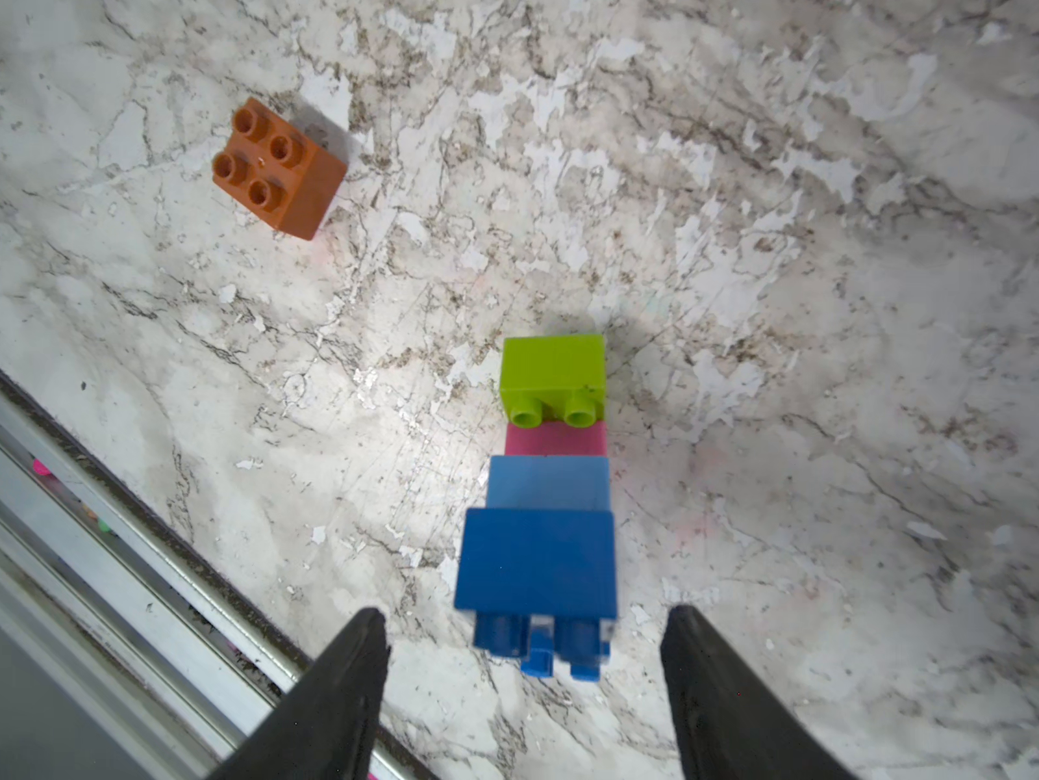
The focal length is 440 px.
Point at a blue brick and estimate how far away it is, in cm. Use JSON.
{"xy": [560, 480], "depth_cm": 10.8}
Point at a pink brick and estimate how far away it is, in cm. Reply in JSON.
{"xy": [547, 440], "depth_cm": 13.5}
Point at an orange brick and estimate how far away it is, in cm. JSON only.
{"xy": [275, 169], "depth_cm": 15.4}
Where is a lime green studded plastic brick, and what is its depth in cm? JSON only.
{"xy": [552, 385], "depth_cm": 12.8}
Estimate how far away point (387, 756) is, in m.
0.189
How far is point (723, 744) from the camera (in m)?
0.073
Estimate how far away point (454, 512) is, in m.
0.175
